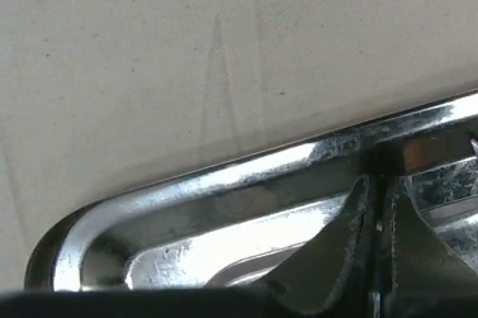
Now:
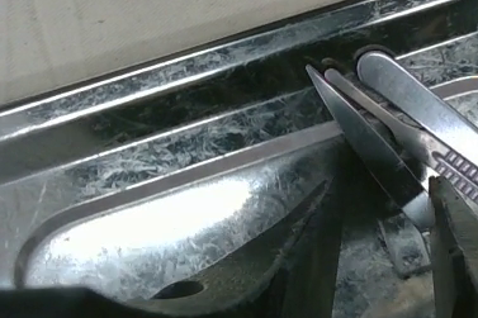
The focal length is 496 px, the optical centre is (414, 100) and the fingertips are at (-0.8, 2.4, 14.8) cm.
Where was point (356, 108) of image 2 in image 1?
out of view
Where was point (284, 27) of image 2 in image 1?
[451, 101]
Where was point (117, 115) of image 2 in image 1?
[292, 179]
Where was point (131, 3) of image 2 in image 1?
[310, 76]
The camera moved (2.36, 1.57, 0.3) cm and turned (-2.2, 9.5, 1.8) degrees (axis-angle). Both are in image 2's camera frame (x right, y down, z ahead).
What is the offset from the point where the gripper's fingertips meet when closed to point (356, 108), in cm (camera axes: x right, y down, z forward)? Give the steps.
Same point in image 1: out of view, so can't triangulate
Depth ≈ 15.1 cm
Right of the camera = (x - centre x) · depth / focal length = (356 - 414) · 15.1 / 496 = -1.8 cm
Down from the camera = (y - centre y) · depth / focal length = (108 - 100) · 15.1 / 496 = 0.2 cm
From the fingertips = (right, down, depth) - fingertips = (-1.8, 0.2, 15.1) - (-0.8, 2.4, 14.8) = (-1.0, -2.2, 0.3) cm
Between the fingers? no
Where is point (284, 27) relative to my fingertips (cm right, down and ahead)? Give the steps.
Same point in image 1: (451, 101)
Lens distortion: small
With the camera's turn undone = (451, 101) rotated by (2.2, -9.5, -1.8) degrees = (368, 82)
Parallax in x = 368 - 284 = 84 px
Pixels from centre = 368 - 414 = -46 px
Depth = (focal length · move right - pixels from centre · move ahead) / parallax = (496 · 2.36 - (-46) · 0.3) / 84 = (1170.56 - (-13.8)) / 84 = 1184.36 / 84 = 14.1 cm
Right of the camera = (x - centre x) · depth / focal length = (284 - 414) · 14.1 / 496 = -3.7 cm
Down from the camera = (y - centre y) · depth / focal length = (27 - 100) · 14.1 / 496 = -2.1 cm
From the fingertips = (right, down, depth) - fingertips = (-3.7, -2.1, 14.1) - (-0.8, 2.4, 14.8) = (-2.9, -4.5, -0.7) cm
Between the fingers? no
